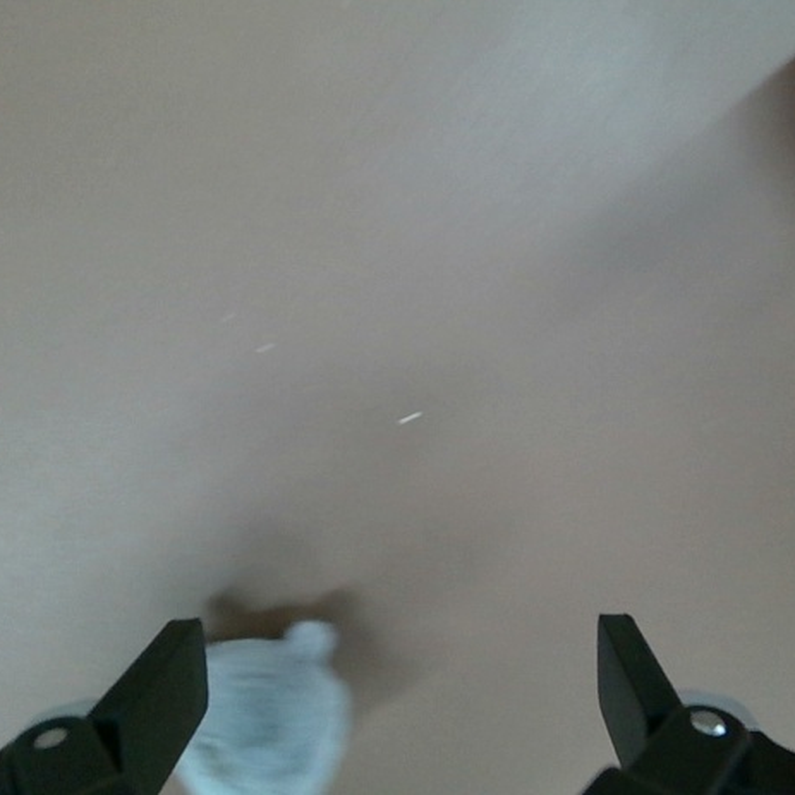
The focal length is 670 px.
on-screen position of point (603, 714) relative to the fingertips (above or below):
below
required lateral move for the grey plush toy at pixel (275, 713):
left
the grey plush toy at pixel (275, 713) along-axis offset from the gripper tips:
171 mm
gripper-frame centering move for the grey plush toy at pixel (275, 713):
78 mm to the left, then 134 mm down
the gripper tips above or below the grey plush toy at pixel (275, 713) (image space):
above
